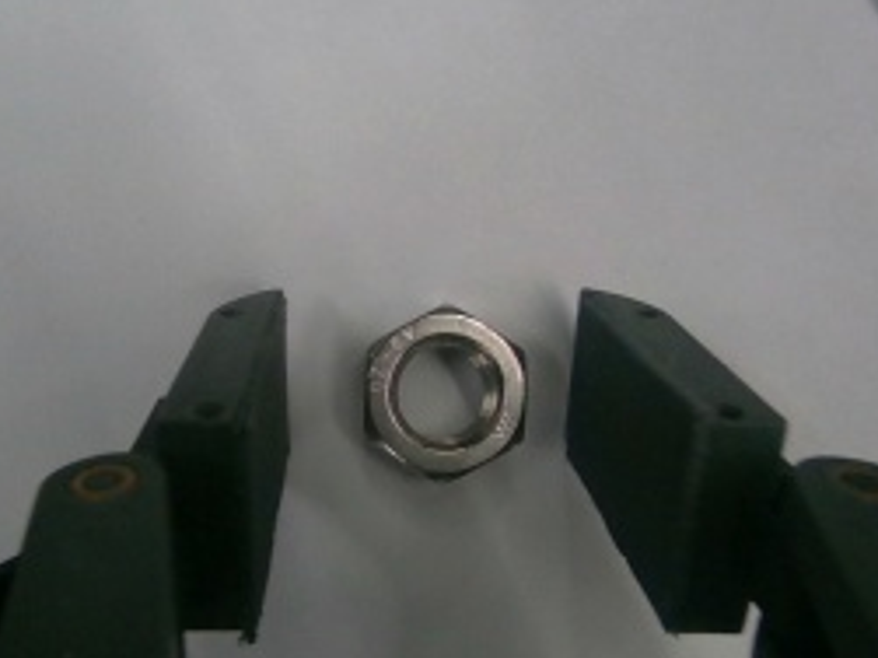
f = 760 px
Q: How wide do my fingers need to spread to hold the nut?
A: Probably around 2.1 cm.
